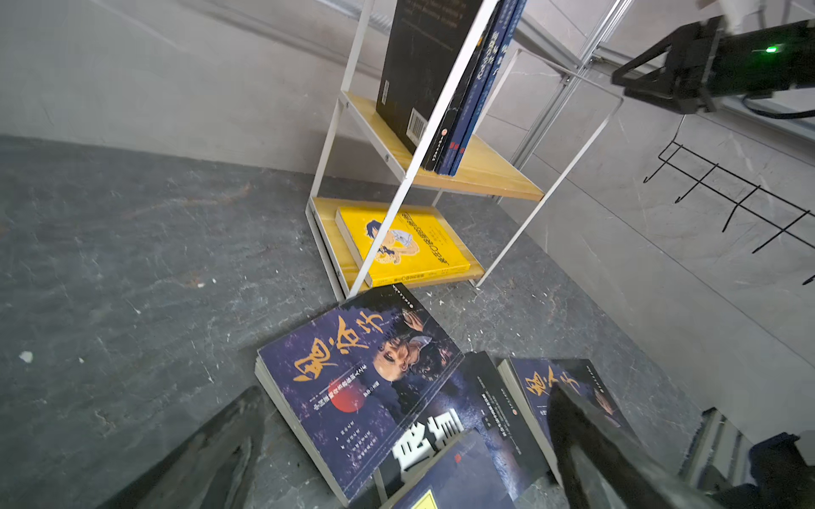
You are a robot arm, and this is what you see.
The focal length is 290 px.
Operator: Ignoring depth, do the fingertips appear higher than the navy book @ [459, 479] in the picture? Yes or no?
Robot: yes
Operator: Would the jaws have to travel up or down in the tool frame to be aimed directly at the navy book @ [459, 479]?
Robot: down
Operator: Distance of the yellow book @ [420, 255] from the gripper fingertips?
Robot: 38.3 cm
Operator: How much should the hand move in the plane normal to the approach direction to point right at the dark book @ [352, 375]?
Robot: 5.9 cm to the left / 16.9 cm down
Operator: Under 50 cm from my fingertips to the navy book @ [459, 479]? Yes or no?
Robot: yes
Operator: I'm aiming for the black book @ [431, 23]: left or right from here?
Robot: right
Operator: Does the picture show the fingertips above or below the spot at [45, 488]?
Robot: above
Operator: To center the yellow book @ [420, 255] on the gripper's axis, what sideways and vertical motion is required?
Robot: 2.3 cm to the right / 14.3 cm down
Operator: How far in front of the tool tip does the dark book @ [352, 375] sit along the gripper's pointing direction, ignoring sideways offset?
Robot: 15.2 cm
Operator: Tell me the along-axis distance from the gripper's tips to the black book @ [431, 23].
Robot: 27.0 cm
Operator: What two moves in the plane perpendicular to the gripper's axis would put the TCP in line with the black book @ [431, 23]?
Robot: 2.4 cm to the right / 14.1 cm up
